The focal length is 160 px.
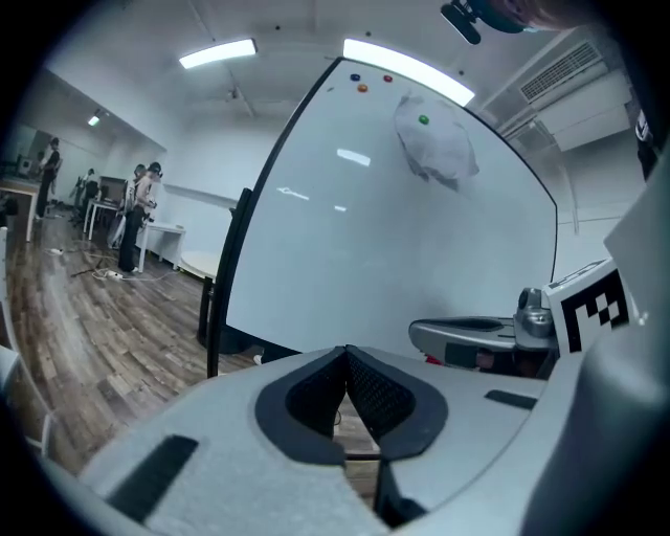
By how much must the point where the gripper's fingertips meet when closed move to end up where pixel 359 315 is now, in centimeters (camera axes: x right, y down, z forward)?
(3.6, 5.0, 22.7)

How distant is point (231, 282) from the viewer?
31.0 cm

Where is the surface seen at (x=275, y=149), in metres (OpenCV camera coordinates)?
(-0.147, -0.277, 0.299)

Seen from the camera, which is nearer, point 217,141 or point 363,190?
point 363,190

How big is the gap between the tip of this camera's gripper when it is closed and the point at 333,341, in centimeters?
25.2

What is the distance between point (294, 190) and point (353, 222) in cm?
14.4

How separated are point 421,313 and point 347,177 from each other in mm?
357

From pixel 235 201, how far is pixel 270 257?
2530mm

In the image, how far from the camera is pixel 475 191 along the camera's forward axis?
335mm

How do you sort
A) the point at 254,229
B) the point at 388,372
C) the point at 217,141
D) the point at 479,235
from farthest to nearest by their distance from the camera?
the point at 217,141 > the point at 479,235 > the point at 254,229 > the point at 388,372

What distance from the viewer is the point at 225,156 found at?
201.6cm

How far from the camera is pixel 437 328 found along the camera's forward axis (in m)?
0.13

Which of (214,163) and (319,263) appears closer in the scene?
(319,263)

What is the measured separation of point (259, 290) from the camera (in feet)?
1.04

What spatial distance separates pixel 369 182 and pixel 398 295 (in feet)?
0.85

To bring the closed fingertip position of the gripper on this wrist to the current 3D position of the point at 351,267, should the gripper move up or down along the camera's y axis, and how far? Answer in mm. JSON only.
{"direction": "up", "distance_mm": 56}

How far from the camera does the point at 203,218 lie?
2068 mm

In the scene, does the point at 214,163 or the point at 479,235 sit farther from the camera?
the point at 214,163

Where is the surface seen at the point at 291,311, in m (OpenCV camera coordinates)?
(-0.103, 0.092, 0.326)

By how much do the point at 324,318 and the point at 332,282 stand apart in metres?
0.08

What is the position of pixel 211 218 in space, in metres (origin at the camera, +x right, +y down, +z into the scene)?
(-2.057, -0.815, 2.081)

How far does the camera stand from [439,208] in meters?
0.33

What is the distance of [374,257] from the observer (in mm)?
331

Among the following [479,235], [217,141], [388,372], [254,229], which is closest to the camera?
[388,372]

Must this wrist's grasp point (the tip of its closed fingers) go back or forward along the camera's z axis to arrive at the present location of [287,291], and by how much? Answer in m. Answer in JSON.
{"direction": "forward", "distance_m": 0.213}

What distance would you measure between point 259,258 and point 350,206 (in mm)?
222

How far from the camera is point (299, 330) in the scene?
0.33m
